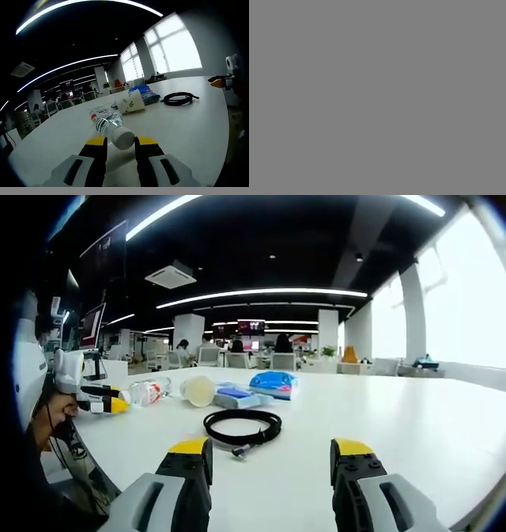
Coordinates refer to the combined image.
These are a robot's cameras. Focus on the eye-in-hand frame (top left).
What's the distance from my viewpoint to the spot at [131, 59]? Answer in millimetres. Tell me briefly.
The spot at [131, 59] sits 3955 mm from the camera.
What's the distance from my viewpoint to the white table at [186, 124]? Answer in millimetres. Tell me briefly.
The white table at [186, 124] sits 137 mm from the camera.
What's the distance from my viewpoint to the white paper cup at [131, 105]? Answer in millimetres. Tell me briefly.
The white paper cup at [131, 105] sits 279 mm from the camera.
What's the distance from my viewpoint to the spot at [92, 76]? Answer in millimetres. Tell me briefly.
The spot at [92, 76] sits 5074 mm from the camera.
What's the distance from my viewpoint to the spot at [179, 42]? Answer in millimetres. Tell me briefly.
The spot at [179, 42] sits 1555 mm from the camera.
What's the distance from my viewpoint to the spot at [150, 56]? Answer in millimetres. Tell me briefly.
The spot at [150, 56] sits 2758 mm from the camera.
